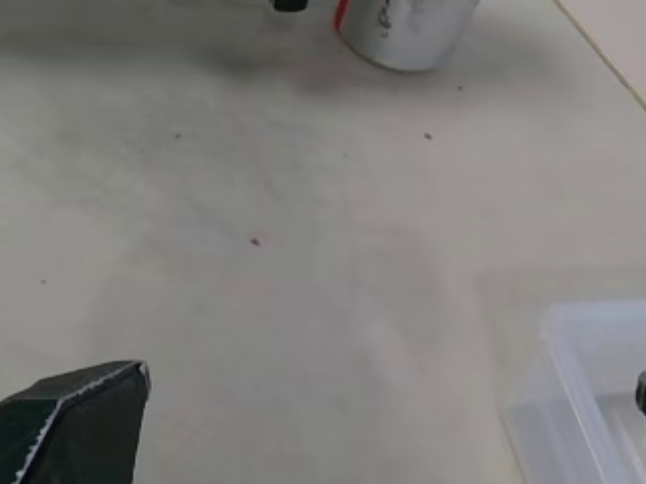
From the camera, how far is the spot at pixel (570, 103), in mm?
346

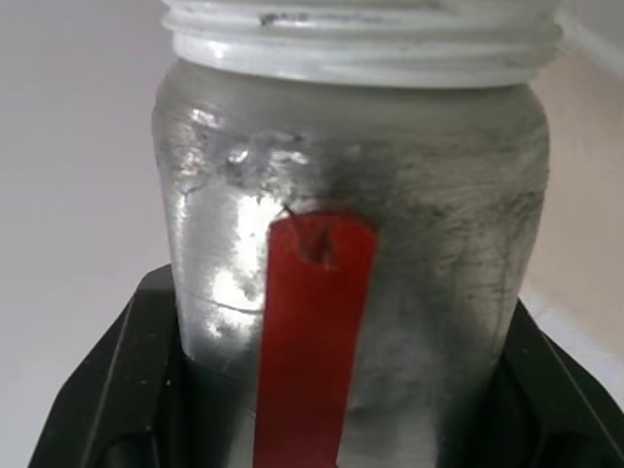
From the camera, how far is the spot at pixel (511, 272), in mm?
64

